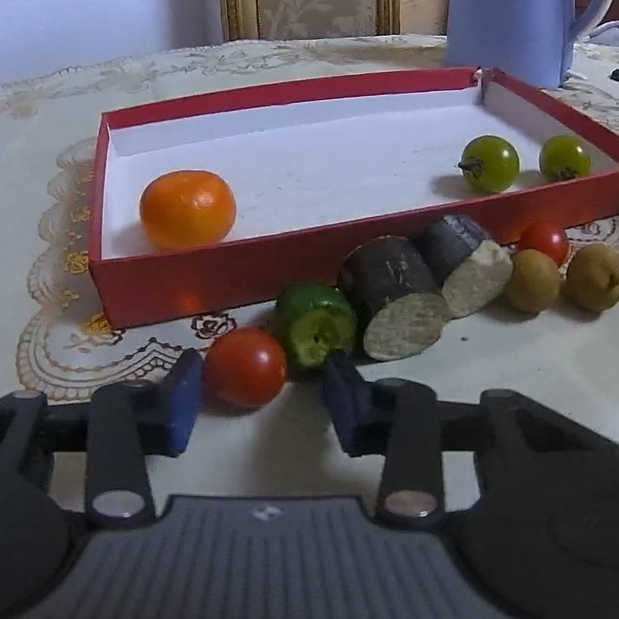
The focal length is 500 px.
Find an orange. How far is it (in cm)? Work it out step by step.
Pixel: (186, 209)
Opposite edges: (140, 216), (235, 202)
Size in the image = √((235 - 140)² + (216 - 202)²) = 96 px
Real size ≈ 4.3 cm
Distance = focal length × real size / size in the image = 500 × 4.3 / 96 = 22.4 cm
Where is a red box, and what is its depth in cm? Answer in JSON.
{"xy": [212, 278], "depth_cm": 18.8}
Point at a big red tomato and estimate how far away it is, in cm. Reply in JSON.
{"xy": [244, 366], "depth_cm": 14.2}
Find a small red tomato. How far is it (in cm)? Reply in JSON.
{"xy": [545, 240], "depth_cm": 19.6}
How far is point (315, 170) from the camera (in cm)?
29.6
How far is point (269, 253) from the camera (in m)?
0.187
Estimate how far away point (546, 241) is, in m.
0.195
